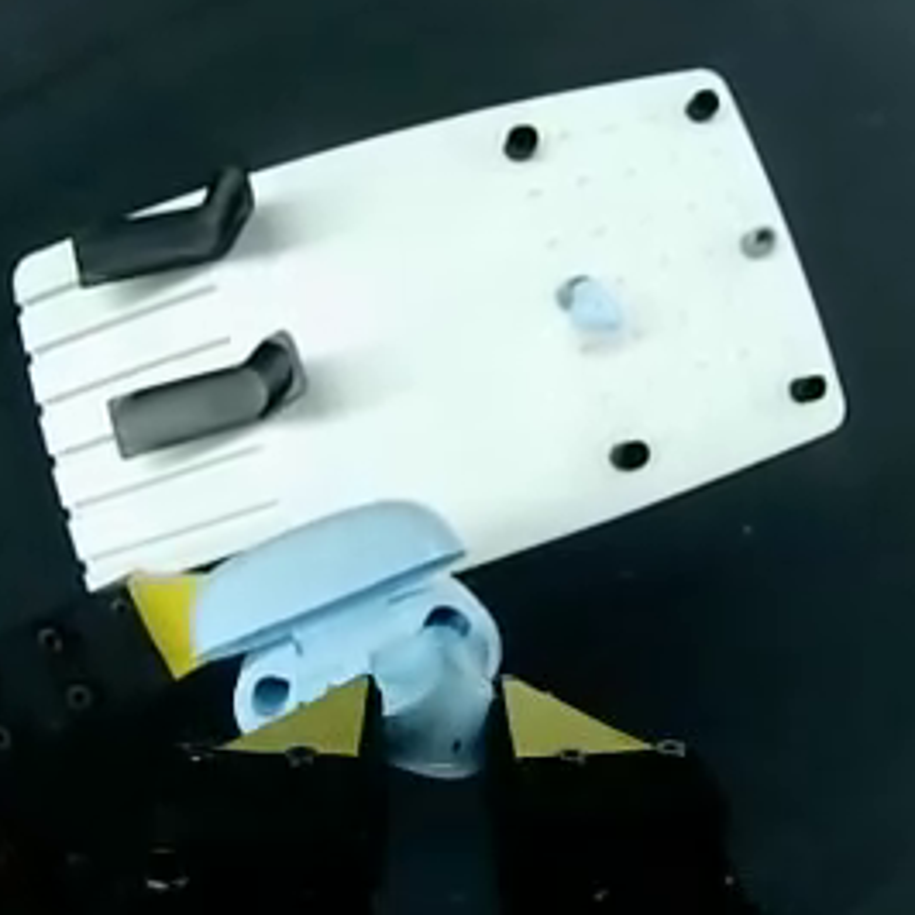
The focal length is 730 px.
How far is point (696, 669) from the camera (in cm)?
26.0
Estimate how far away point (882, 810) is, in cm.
26.3
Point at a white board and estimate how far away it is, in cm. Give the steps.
Position in the image: (459, 283)
Opposite edges: (360, 141), (486, 562)
Span in the image = √((486 - 360)² + (562 - 141)²) = 439 px
Physical span ≈ 16.1 cm
Distance = focal length × physical span / span in the image = 730 × 16.1 / 439 = 26.8 cm
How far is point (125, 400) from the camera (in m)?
0.22
